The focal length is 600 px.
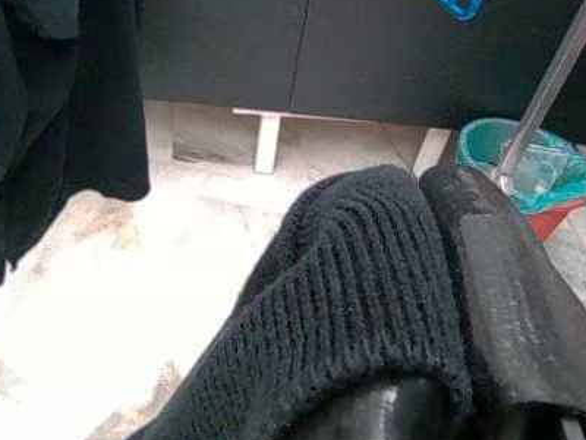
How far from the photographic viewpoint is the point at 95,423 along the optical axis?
2.732ft

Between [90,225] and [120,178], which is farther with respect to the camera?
[90,225]

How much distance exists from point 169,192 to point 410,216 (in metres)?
1.139

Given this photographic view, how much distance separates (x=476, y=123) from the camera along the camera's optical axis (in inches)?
41.92

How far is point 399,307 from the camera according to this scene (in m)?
0.062

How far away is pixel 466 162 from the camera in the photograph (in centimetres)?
98.6

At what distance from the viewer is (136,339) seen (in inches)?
36.84

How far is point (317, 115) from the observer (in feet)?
3.548

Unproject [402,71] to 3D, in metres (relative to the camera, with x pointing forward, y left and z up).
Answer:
(1.026, -0.192, 0.261)

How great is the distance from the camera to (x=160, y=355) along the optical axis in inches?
36.24

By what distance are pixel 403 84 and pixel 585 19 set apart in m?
0.385

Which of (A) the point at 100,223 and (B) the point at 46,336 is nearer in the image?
(B) the point at 46,336

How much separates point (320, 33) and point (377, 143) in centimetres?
47.0

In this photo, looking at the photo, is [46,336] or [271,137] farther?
[271,137]

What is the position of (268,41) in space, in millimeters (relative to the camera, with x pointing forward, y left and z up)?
(972, 39, 292)

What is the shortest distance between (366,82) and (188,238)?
0.428m

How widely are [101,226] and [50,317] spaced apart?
0.670 feet

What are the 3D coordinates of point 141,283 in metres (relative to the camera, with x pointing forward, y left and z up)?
(1.012, 0.253, -0.107)

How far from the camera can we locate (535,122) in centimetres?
78.6

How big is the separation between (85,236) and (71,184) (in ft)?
0.800

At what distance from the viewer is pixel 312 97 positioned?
105.3cm
